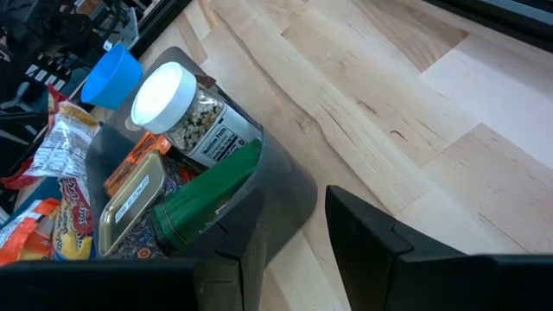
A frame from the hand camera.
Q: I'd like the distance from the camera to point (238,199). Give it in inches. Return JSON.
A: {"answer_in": 6}
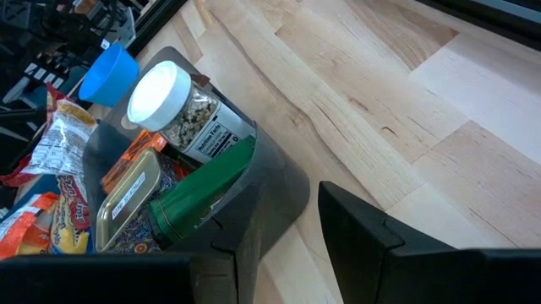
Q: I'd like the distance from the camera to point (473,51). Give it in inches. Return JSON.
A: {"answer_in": 7}
